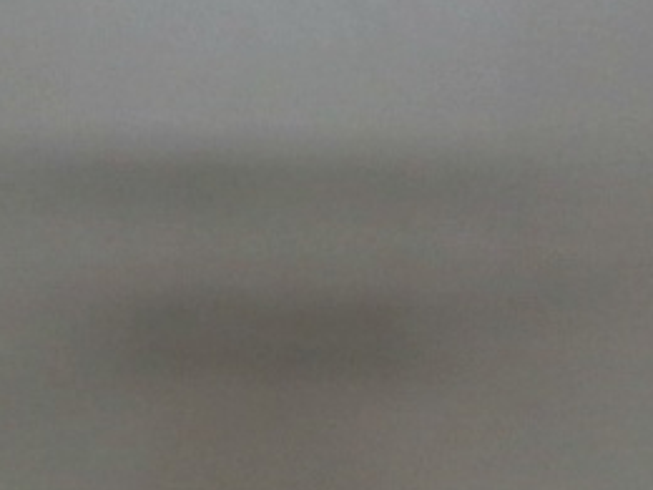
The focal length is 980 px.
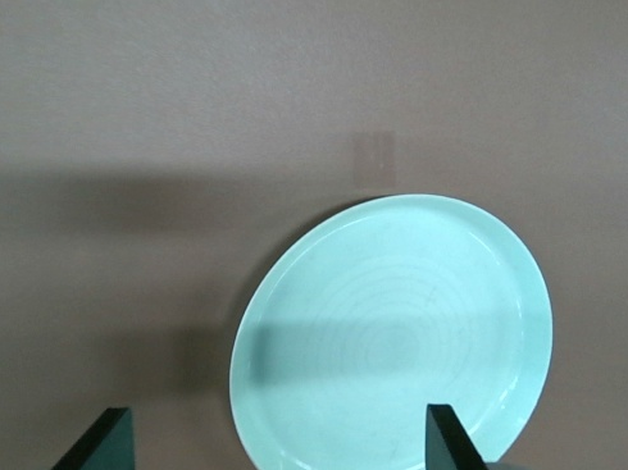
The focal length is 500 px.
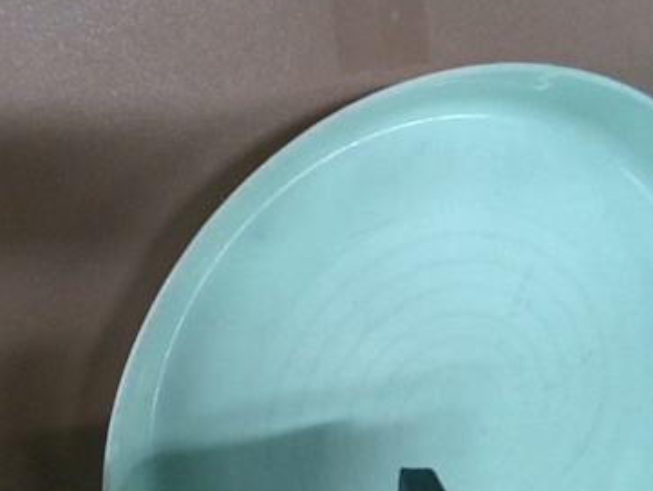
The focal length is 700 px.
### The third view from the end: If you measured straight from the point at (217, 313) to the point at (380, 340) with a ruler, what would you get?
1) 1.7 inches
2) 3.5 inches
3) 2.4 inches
2

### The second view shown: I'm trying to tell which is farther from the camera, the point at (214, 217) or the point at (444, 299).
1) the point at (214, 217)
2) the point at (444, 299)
2

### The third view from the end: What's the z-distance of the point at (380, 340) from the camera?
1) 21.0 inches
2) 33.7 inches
1

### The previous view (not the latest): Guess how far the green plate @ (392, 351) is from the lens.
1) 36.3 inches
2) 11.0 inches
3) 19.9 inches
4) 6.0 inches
2

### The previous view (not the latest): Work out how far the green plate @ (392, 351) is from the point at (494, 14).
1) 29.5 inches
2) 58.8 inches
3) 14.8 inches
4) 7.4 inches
4

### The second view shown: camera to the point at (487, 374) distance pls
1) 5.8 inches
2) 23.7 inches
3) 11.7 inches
3

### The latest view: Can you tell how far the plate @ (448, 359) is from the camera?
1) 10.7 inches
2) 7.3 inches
2

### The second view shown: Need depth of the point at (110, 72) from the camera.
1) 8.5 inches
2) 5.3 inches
1

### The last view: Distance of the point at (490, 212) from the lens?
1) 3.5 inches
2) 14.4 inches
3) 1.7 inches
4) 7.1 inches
4

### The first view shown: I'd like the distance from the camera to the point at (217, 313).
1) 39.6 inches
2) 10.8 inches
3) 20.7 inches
3

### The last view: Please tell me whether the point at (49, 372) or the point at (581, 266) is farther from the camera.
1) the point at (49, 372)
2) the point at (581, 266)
2

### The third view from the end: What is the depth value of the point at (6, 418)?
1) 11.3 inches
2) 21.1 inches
2

